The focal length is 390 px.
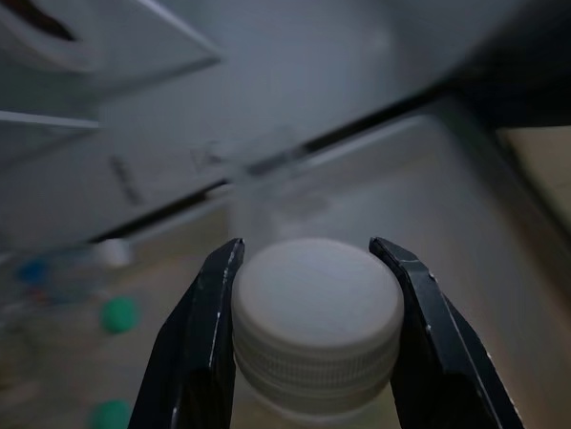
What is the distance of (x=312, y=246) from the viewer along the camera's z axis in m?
0.085

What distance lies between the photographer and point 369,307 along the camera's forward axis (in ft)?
0.242

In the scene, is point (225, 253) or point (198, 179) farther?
point (198, 179)

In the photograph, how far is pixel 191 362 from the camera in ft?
0.212

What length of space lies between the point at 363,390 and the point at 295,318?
0.069 feet

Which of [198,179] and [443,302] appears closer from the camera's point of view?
[443,302]

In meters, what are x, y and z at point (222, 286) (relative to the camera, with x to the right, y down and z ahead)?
(-0.013, 0.014, 0.078)

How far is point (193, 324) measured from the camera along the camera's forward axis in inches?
2.75

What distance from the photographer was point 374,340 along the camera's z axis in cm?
7.0

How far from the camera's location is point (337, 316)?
7.1cm

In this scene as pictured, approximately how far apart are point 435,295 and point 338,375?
0.079 ft

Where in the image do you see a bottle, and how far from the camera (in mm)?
(319, 314), 71 mm

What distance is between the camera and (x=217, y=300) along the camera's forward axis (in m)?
0.074

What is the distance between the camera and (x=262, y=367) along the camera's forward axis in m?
0.074

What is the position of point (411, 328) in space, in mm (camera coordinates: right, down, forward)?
(24, 22, 75)

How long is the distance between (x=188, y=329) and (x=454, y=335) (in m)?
0.047
